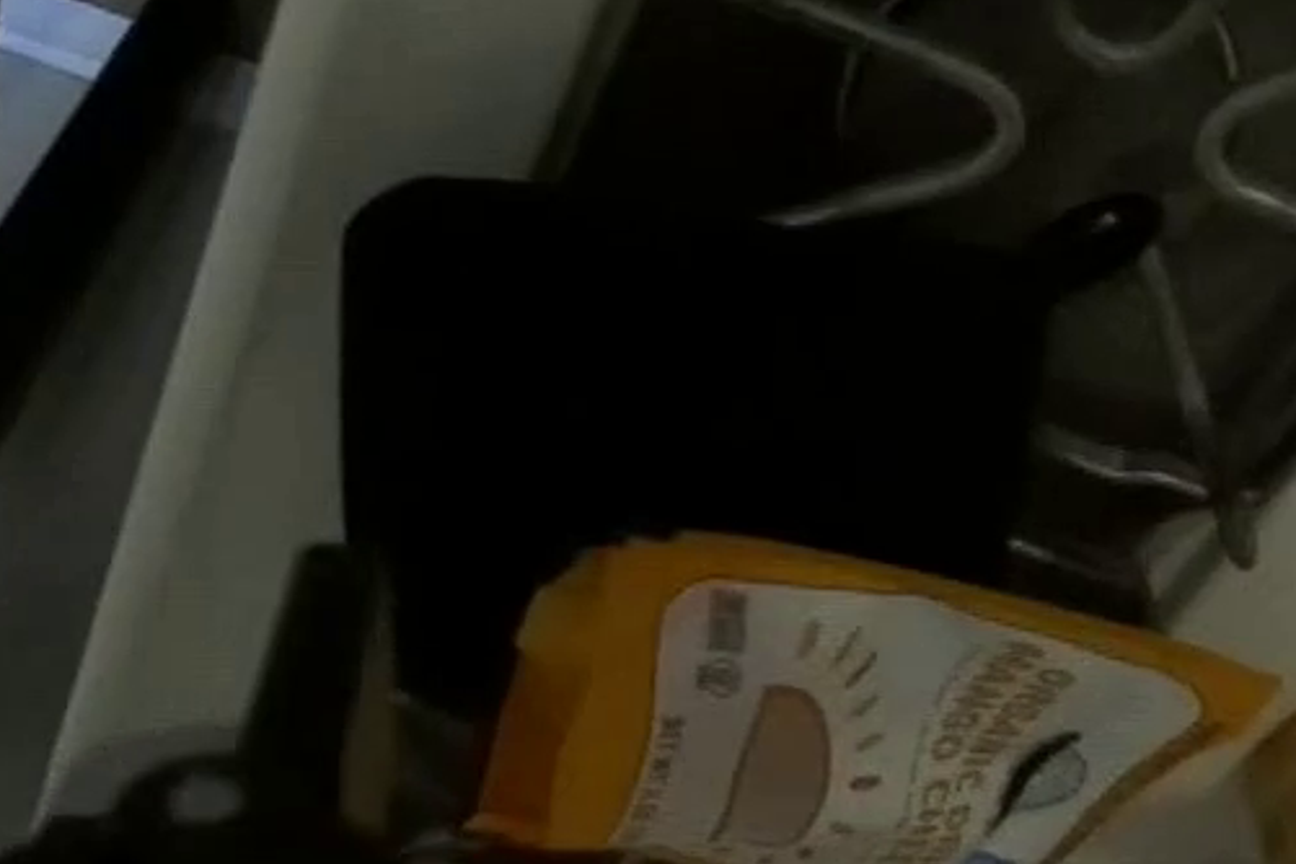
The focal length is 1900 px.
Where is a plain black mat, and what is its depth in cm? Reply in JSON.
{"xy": [684, 381], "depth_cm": 45.3}
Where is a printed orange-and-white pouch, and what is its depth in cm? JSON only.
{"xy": [849, 730], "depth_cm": 51.1}
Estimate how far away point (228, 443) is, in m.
0.539
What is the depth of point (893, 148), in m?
0.441
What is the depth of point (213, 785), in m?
0.117
